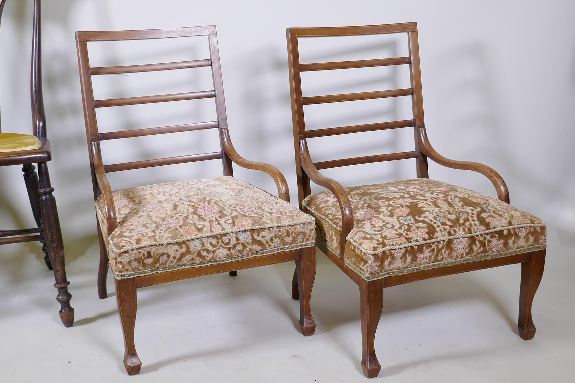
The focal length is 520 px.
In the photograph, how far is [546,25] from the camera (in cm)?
272

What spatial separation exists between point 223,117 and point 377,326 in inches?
38.4

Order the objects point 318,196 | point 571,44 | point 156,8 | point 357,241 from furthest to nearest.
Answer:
1. point 571,44
2. point 156,8
3. point 318,196
4. point 357,241

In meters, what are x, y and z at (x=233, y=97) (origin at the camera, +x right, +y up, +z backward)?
(-0.25, 0.44, -2.46)

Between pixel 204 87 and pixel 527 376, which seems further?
pixel 204 87

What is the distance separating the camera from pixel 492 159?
2844 mm

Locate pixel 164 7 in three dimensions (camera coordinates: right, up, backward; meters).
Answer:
(-0.54, 0.80, -2.28)

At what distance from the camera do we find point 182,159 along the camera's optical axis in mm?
2031

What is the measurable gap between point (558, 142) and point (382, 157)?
1430 mm

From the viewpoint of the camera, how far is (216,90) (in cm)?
205

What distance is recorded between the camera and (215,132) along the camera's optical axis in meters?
2.47

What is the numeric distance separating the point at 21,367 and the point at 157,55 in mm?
1370

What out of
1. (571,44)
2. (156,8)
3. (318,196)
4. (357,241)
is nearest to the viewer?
(357,241)

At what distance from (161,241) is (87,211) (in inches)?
48.1

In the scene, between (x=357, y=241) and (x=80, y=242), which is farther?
(x=80, y=242)

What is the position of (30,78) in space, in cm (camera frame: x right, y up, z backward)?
(-98, 43, -200)

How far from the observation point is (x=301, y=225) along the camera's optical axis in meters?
1.61

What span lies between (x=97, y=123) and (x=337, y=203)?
936mm

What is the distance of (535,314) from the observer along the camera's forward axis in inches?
74.2

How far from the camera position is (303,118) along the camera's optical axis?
1908mm

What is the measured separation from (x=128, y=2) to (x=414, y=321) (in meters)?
1.75

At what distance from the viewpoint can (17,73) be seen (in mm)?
2260

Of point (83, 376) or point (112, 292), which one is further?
point (112, 292)
